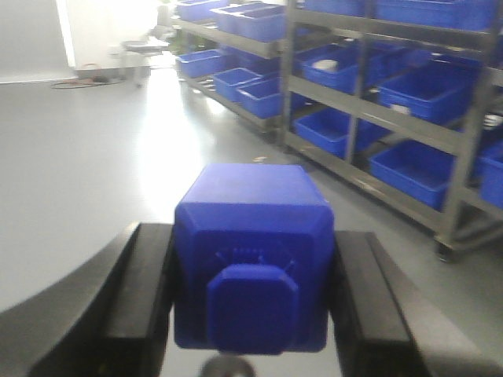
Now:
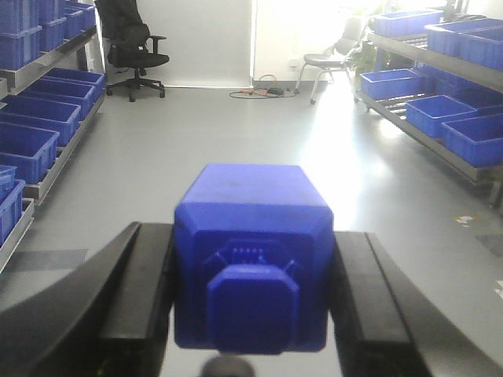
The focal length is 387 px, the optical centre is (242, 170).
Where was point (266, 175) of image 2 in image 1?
moved
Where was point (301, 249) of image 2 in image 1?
moved
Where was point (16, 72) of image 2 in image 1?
out of view
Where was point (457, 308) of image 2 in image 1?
[391, 247]
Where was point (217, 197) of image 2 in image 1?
moved
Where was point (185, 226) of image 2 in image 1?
on the gripper
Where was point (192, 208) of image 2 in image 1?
on the gripper
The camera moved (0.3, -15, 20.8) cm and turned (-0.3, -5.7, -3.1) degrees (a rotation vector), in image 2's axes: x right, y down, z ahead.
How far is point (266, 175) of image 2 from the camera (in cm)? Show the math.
In image 1: it moved, so can't triangulate
Depth by eye ≈ 12.2 cm
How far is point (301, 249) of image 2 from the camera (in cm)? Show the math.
In image 1: it moved, so can't triangulate
Depth by eye ≈ 8.8 cm
